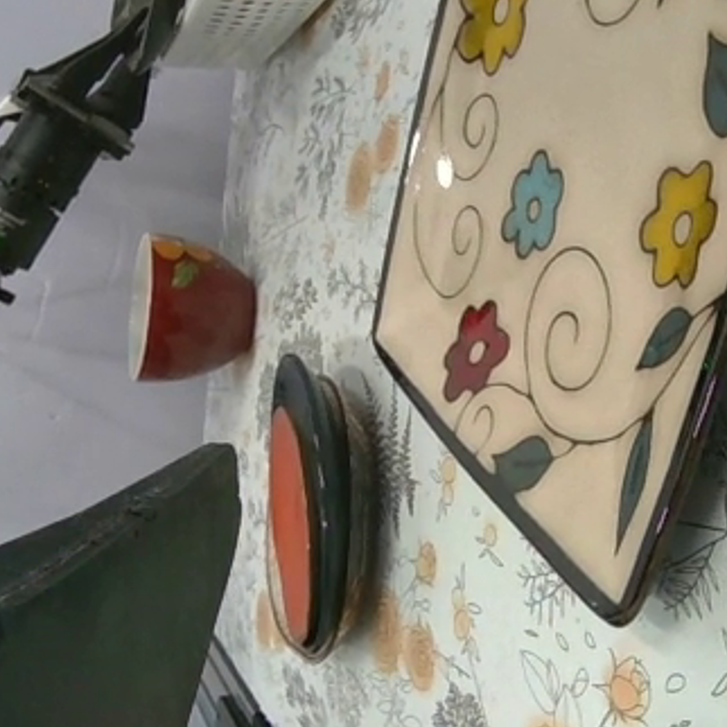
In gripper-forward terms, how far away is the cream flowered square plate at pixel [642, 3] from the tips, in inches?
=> 6.2 in
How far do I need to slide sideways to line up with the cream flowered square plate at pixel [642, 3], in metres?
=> right by 0.044 m
